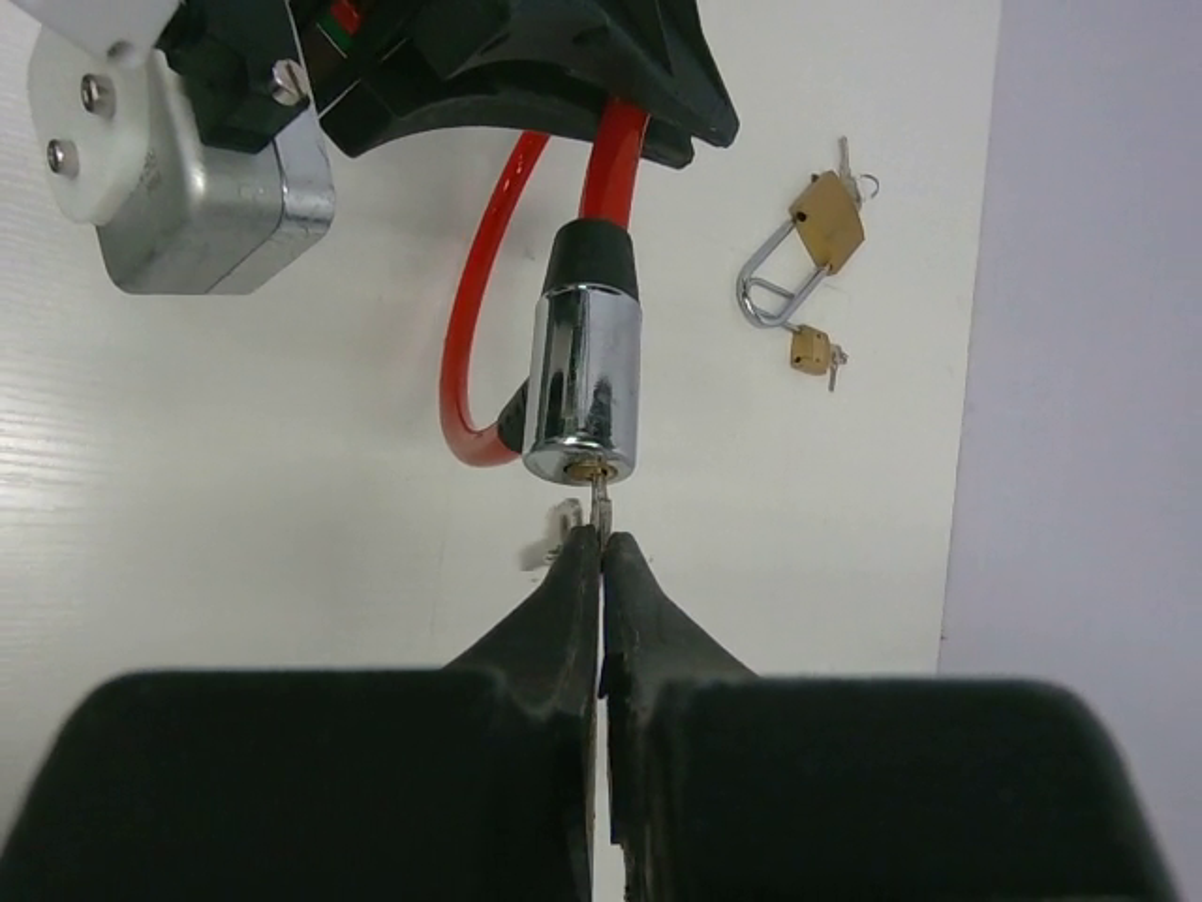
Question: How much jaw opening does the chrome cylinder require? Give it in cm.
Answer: 2.3cm

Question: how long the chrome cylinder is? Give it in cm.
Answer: 4.3cm

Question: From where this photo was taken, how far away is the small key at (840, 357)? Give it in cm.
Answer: 52.8cm

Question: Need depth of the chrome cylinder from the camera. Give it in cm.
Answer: 14.9cm

